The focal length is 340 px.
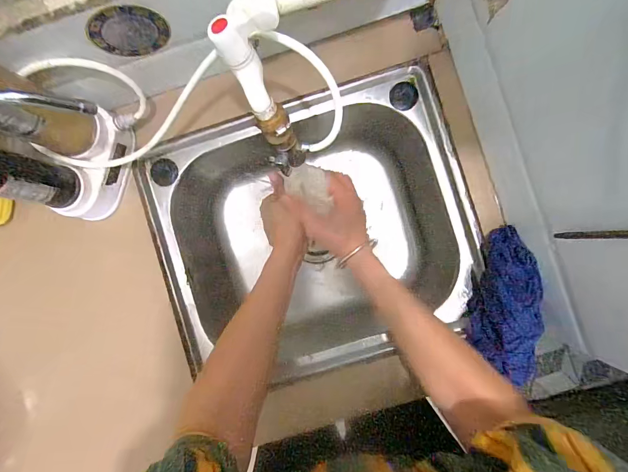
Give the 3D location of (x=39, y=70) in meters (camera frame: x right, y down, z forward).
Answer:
(-0.283, -0.171, 0.351)

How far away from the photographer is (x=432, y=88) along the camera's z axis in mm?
470

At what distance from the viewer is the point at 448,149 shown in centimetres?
47.4

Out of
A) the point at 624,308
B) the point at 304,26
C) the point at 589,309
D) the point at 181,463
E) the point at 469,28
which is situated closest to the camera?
the point at 181,463

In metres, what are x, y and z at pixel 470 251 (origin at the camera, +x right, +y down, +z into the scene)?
(0.217, 0.021, 0.476)

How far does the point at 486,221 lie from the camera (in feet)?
1.514

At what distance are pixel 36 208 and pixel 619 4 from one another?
690 mm

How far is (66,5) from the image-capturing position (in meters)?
0.308

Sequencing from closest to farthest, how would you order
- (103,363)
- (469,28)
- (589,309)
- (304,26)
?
(589,309) → (469,28) → (304,26) → (103,363)

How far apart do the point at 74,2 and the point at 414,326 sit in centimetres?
46.3

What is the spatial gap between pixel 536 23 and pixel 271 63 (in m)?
0.296

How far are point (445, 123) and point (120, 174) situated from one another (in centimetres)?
45.5

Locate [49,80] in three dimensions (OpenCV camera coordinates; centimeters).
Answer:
(-29.5, -17.2, 38.0)

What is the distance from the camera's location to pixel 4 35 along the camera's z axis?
1.029 feet

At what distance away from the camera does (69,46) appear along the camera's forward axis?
343mm

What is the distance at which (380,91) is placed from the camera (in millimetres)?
489

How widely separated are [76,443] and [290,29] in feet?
2.457

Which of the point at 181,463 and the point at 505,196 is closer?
the point at 181,463

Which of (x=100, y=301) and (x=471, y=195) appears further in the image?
(x=100, y=301)

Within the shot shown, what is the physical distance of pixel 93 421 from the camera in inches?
23.69

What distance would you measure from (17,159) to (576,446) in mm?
539

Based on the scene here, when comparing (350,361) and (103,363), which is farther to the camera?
(103,363)

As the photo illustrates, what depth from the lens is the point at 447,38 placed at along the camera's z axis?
0.454 m
